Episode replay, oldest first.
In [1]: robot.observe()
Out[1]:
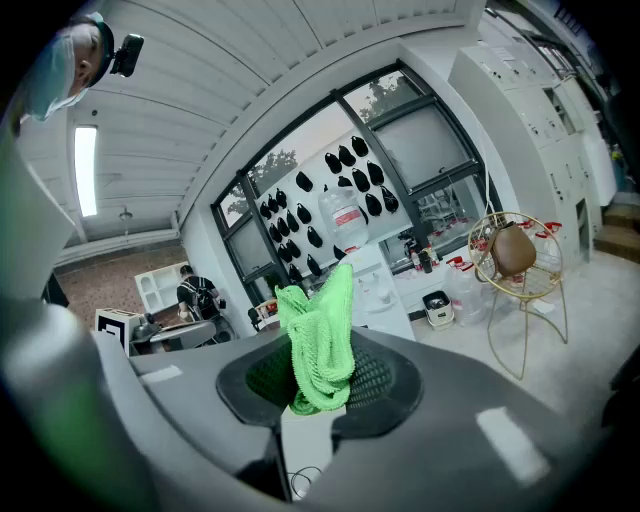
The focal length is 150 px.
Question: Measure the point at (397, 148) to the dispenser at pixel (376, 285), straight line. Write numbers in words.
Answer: one hundred thirty-two centimetres

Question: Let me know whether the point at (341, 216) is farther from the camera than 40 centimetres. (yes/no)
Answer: yes

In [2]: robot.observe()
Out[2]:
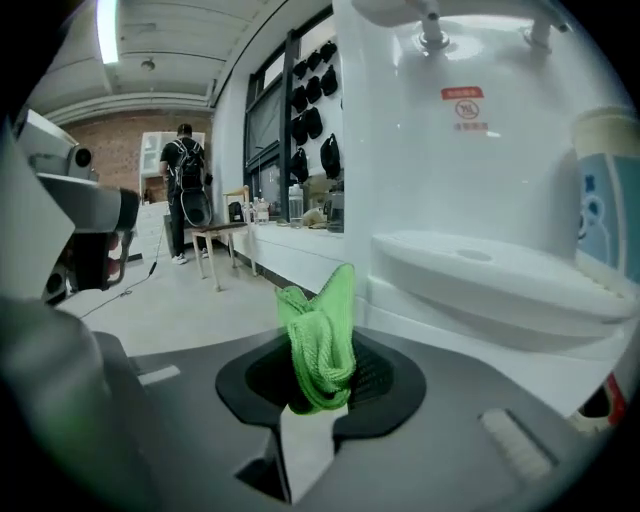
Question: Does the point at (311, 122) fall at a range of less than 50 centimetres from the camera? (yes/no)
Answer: no

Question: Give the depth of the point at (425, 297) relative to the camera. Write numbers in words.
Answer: nine centimetres

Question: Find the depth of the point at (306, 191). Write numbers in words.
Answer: one hundred eleven centimetres

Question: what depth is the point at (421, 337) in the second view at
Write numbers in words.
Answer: ten centimetres

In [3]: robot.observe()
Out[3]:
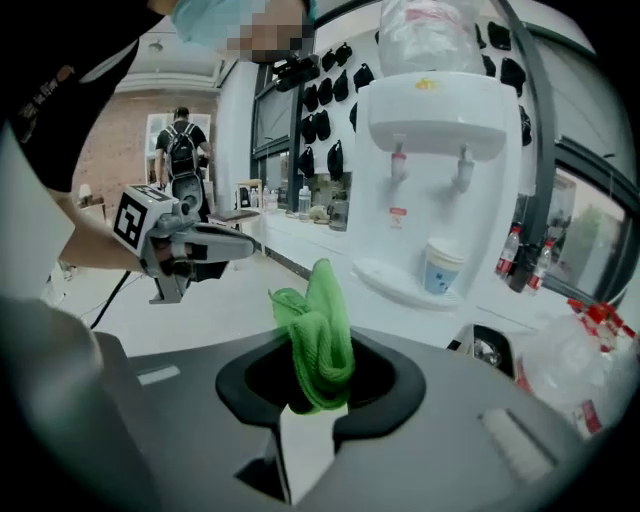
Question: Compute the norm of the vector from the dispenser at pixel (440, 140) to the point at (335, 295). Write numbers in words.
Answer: thirty centimetres

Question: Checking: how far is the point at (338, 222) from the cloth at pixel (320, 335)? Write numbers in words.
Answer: eighty-two centimetres

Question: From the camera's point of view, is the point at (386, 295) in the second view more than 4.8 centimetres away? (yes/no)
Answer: yes

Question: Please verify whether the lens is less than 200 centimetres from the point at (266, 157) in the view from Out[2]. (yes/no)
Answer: yes

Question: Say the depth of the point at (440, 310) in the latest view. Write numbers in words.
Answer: twenty-three centimetres

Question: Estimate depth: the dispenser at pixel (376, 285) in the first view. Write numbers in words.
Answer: ninety-eight centimetres

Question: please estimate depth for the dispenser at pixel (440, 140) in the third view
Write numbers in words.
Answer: eighteen centimetres

